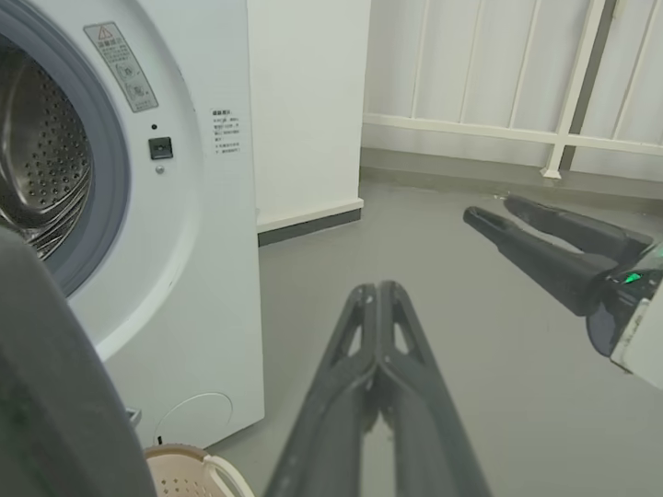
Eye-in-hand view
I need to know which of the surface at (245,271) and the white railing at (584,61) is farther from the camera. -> the white railing at (584,61)
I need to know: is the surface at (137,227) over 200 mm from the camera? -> yes
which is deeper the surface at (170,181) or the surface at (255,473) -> the surface at (255,473)
